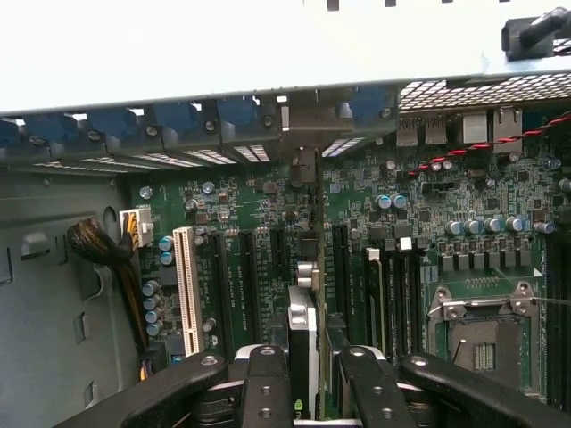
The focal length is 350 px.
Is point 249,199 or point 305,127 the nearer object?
point 305,127

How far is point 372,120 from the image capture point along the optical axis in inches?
4.83

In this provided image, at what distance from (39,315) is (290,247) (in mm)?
141

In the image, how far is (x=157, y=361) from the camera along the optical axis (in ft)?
0.742

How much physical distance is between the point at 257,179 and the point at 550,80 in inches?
6.30

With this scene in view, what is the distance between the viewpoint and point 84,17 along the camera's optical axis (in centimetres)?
7.9

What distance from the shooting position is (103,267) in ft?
0.628

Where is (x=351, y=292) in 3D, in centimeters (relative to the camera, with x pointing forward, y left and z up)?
(23.7, -4.5, -5.0)

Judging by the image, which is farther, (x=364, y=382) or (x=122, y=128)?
(x=122, y=128)

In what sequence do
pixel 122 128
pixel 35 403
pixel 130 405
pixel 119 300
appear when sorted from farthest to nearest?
pixel 119 300, pixel 35 403, pixel 122 128, pixel 130 405

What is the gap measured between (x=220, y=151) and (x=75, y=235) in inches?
3.38

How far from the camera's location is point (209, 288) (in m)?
0.237

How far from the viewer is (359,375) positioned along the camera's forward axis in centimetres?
9.3

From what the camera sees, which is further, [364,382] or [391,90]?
[391,90]

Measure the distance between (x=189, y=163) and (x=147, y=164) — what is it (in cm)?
2.1

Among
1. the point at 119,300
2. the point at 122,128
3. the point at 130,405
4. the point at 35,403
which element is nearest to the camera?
the point at 130,405

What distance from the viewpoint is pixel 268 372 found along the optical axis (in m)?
0.095

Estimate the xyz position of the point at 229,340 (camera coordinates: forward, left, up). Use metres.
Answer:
(0.238, 0.037, -0.083)

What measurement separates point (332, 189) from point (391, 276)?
70mm

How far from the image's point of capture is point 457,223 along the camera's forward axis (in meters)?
0.230

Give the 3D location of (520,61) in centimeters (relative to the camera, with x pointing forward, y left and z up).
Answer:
(8.2, -5.6, 3.7)

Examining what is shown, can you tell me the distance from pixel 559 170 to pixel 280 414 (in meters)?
0.253

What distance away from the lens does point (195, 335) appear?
0.227 meters
